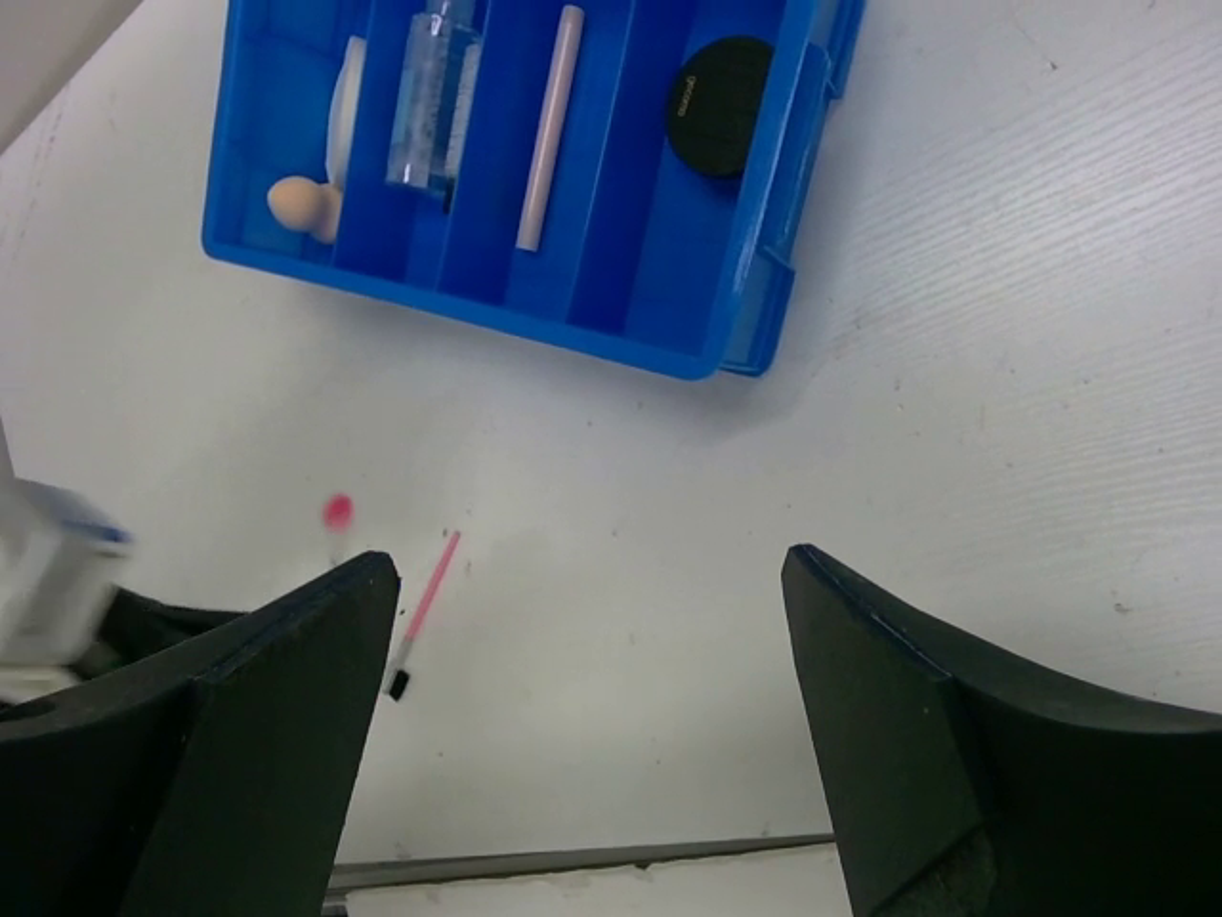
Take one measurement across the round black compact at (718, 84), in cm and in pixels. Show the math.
Actual span ≈ 6.3 cm
Opposite edges: (696, 173), (730, 36)
Span in pixels = sqrt((730 - 696)^2 + (173 - 36)^2) = 141 px
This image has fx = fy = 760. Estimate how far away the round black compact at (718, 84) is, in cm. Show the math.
Depth = focal length * actual span / span in pixels = 760 * 6.3 / 141 = 34.0 cm
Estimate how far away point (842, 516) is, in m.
0.363
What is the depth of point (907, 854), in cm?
8.7
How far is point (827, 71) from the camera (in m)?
0.298
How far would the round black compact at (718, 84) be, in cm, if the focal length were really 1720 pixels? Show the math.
Depth = focal length * actual span / span in pixels = 1720 * 6.3 / 141 = 76.9 cm
